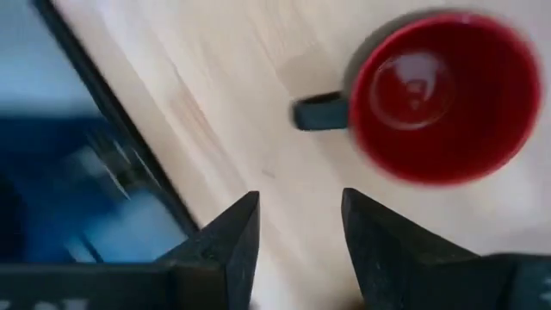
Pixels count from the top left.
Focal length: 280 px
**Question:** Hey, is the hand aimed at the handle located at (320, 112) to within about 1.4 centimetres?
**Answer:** No

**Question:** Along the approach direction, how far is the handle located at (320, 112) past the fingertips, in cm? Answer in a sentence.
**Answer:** In the gripper's forward direction, the gap from the tips to the handle located at (320, 112) measures 14.8 centimetres.

